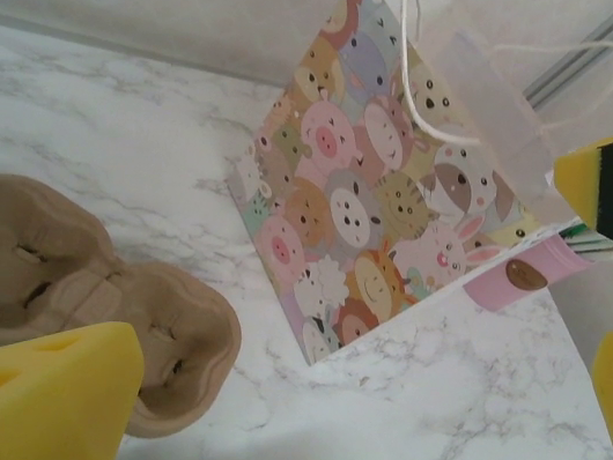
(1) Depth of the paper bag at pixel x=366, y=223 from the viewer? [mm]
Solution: 349 millimeters.
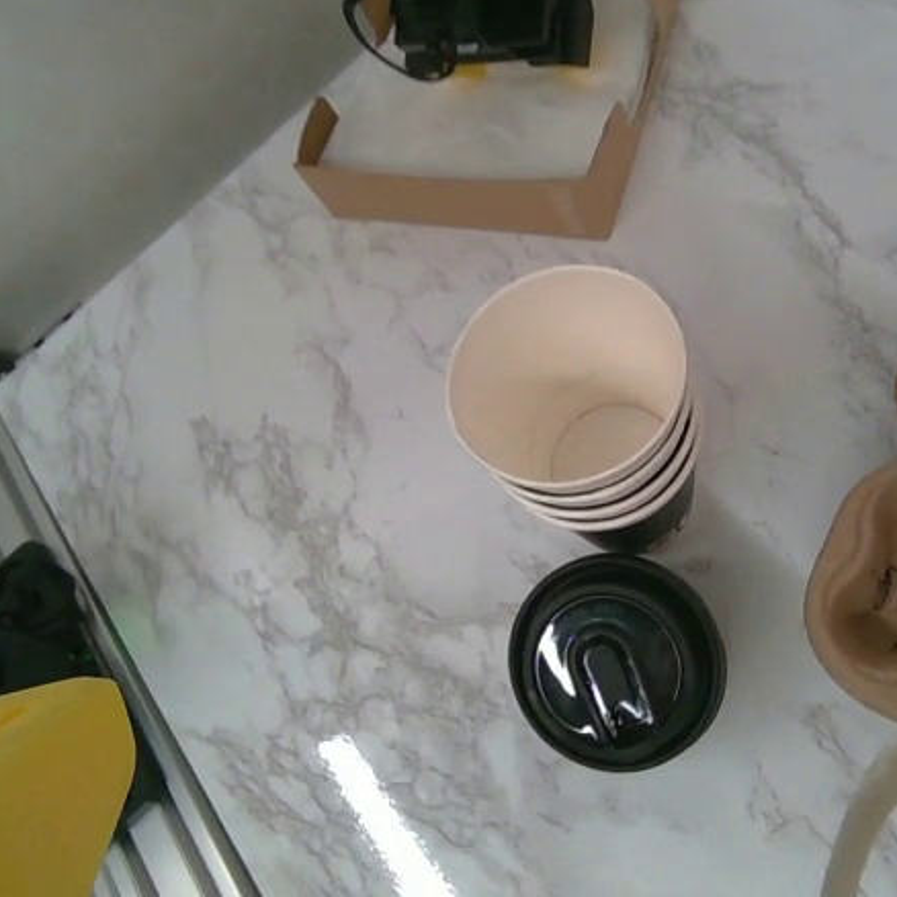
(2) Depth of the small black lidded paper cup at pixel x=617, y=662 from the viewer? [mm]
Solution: 322 millimeters.
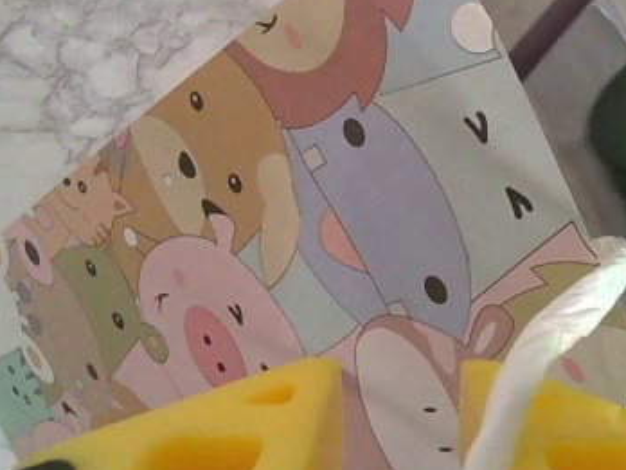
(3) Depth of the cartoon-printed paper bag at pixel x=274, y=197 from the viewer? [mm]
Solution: 164 millimeters.
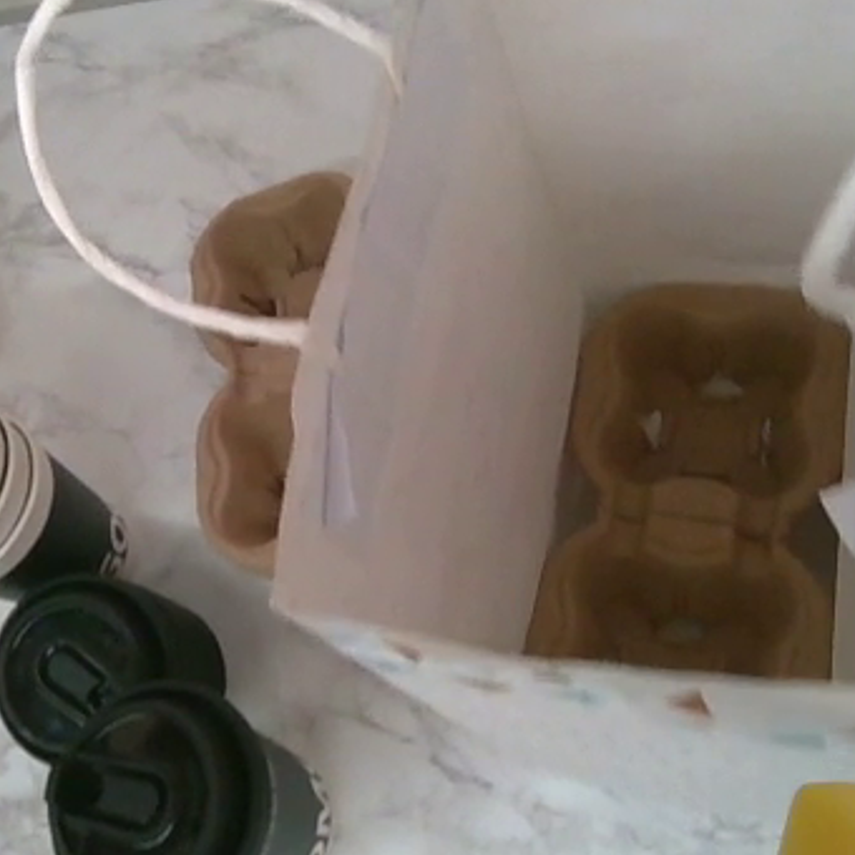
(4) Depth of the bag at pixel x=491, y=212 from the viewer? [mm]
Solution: 317 millimeters.
